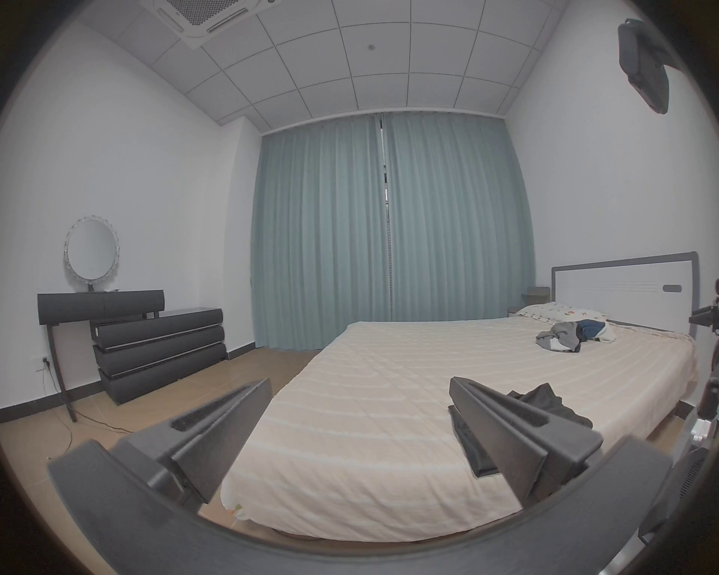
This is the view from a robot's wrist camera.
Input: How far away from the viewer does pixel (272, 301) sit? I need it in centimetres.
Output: 213 cm.
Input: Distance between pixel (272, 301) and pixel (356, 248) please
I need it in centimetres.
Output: Just about 114 cm.
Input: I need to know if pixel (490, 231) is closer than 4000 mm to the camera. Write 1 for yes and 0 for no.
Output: 1
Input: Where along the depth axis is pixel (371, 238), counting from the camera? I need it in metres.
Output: It's 1.95 m away.
